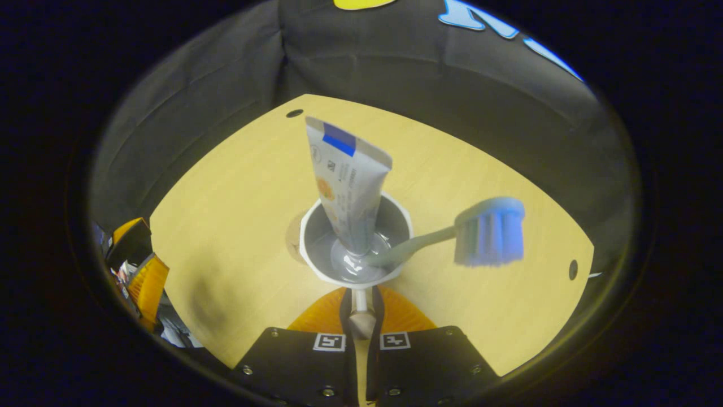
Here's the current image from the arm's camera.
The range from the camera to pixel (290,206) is 28.3 cm.
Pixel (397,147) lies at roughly 34.6 cm from the camera.
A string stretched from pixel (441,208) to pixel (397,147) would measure 17.2 cm.
